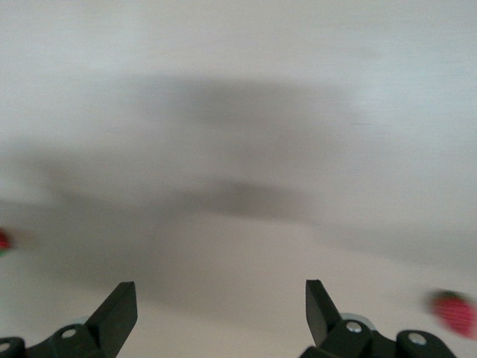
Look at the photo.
Input: How far is the small red strawberry at pixel (456, 312) from where the fingertips are? I need it in millimeters. No need to be exact.
Output: Roughly 217 millimetres.
